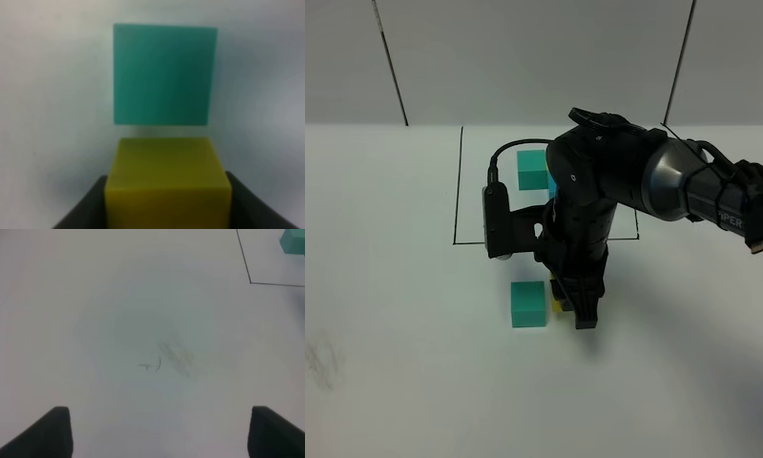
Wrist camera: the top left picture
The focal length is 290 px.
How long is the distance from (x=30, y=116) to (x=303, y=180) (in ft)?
0.542

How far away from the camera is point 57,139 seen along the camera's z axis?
156 mm

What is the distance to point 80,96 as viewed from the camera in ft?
0.491

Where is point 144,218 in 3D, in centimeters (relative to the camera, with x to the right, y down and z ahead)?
(-0.2, 3.5, 9.8)

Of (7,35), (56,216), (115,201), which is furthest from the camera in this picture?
(56,216)

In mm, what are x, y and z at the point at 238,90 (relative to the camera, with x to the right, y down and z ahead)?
(47, -14, 156)

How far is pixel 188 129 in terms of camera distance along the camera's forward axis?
0.160 metres

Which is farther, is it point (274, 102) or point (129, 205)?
point (274, 102)

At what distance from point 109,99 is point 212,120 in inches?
2.29

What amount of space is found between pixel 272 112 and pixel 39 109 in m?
0.127

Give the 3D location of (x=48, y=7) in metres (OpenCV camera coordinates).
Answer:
(-0.048, -0.051, 0.136)

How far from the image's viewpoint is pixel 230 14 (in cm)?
14.5

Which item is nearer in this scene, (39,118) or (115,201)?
(115,201)

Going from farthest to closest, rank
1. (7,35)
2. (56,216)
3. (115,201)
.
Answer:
1. (56,216)
2. (7,35)
3. (115,201)

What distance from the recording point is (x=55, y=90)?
14.8 centimetres

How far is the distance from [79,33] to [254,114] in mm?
103

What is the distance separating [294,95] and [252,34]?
43 millimetres

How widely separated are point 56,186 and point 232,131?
0.105 metres

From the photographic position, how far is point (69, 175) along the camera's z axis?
0.163 m

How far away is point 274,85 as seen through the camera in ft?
0.517

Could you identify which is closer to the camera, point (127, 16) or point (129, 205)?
point (129, 205)

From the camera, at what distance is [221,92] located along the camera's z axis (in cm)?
15.5

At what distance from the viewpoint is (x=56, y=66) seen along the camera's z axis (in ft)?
0.472
